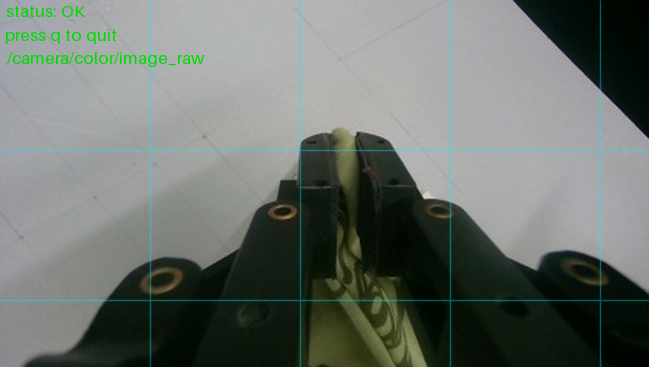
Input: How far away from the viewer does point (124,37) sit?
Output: 7.4 inches
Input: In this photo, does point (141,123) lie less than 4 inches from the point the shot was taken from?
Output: no
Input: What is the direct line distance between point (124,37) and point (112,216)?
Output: 4.2 inches
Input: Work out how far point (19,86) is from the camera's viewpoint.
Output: 6.3 inches
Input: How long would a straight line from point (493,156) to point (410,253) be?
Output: 8.8 inches
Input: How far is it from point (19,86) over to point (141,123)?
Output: 2.2 inches
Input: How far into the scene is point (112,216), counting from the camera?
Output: 6.0 inches
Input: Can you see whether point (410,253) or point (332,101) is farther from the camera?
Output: point (332,101)
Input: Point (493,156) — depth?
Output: 10.6 inches
